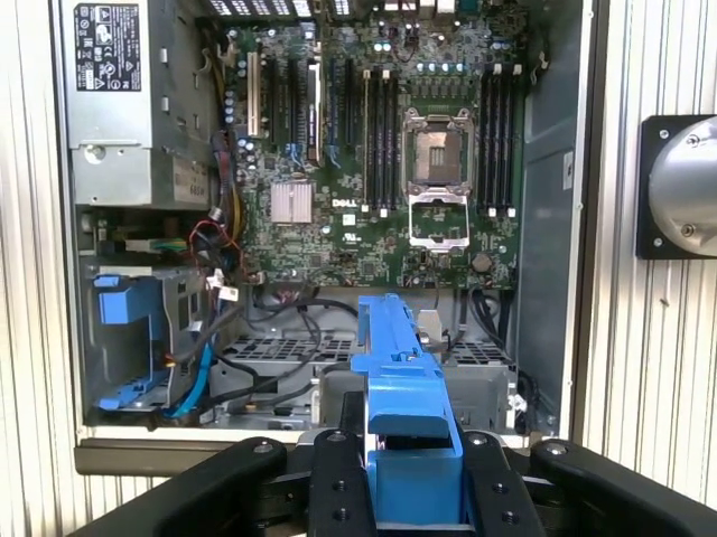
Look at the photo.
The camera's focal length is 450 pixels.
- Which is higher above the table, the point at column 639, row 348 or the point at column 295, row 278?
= point at column 295, row 278
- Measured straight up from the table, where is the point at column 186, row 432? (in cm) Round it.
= 18
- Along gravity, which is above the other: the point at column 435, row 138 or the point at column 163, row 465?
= point at column 163, row 465
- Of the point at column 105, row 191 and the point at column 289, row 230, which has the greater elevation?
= point at column 105, row 191
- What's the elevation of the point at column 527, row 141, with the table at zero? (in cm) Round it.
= 3
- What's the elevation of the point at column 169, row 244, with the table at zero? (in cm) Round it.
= 9
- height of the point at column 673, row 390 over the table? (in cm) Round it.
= 0
